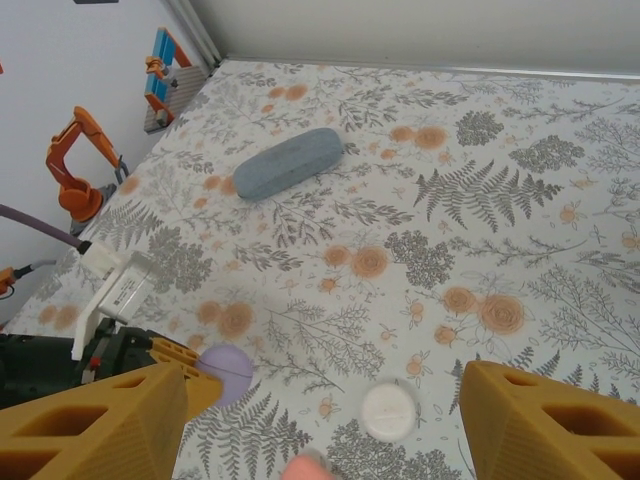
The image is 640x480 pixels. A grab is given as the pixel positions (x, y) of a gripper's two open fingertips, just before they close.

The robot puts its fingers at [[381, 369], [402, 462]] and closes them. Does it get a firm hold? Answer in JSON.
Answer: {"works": true}

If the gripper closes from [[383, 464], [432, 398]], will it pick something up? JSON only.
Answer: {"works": false, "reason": "slips"}

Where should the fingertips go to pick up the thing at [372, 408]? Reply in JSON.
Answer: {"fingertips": [[365, 446], [413, 383]]}

